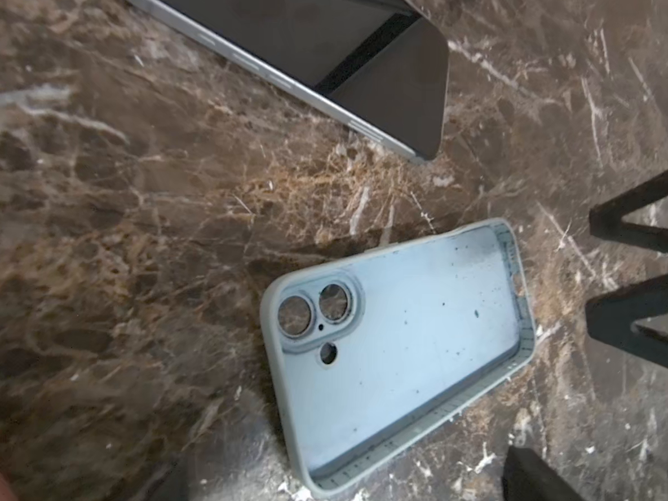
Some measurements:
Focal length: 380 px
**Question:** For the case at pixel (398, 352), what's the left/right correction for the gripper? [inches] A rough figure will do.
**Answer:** 1 in right

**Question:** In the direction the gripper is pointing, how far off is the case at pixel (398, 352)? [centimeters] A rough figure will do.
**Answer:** about 7 cm

